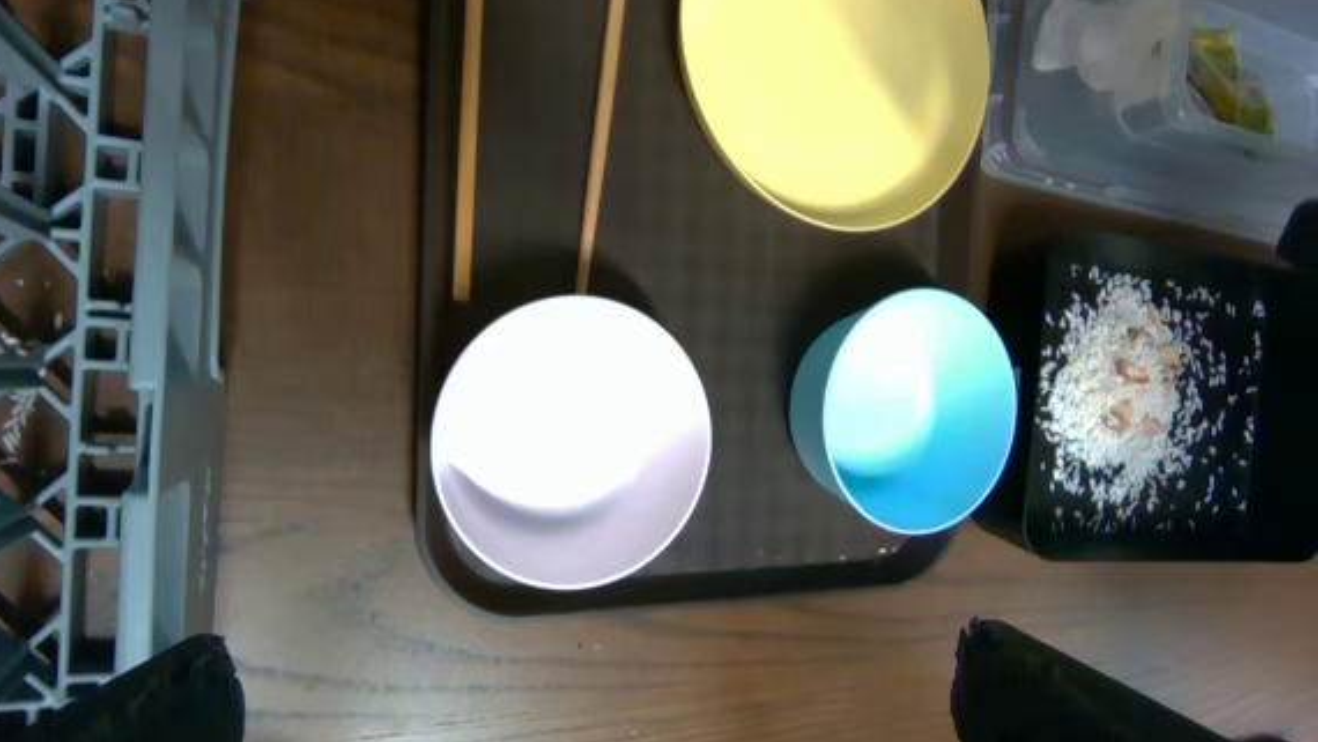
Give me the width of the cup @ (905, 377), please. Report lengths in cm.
11.4 cm
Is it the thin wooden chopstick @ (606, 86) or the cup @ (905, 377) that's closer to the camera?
The thin wooden chopstick
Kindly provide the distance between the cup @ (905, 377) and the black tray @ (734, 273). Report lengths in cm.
11.4 cm
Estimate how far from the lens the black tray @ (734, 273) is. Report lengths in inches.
14.9 in
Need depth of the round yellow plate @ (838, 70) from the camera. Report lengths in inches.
15.4 in
